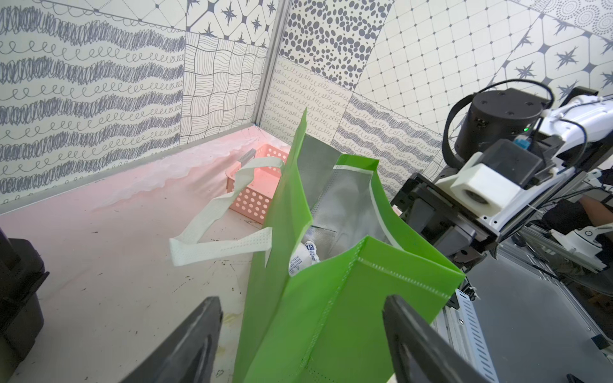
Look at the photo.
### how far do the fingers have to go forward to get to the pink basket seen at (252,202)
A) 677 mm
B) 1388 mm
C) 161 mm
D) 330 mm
D) 330 mm

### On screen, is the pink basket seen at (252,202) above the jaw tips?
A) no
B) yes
B) yes

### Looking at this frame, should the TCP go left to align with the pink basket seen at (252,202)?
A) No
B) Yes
B) Yes

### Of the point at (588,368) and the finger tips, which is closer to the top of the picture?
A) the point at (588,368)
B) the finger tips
B) the finger tips

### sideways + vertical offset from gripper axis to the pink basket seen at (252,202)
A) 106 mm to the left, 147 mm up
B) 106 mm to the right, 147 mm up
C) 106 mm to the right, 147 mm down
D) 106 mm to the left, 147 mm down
D) 106 mm to the left, 147 mm down

